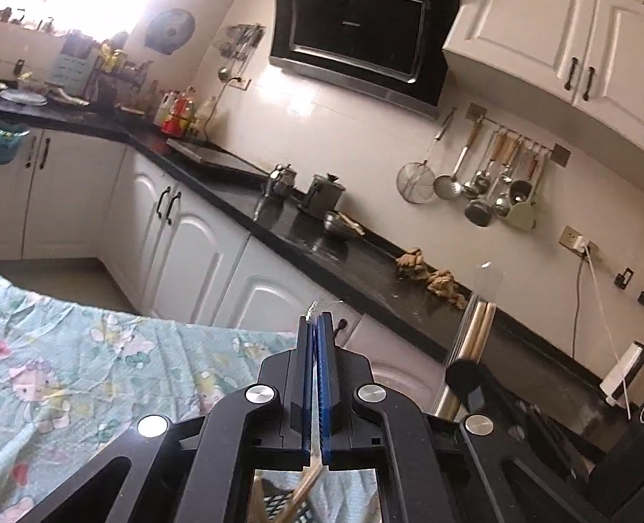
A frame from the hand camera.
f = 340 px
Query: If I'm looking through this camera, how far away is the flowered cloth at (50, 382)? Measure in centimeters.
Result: 33.9cm
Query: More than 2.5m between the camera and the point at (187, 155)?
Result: no
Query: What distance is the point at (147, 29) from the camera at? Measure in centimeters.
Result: 138.6cm
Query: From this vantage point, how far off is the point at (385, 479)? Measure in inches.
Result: 2.5in
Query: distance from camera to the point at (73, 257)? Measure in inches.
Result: 51.2in
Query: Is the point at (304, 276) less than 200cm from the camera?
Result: yes
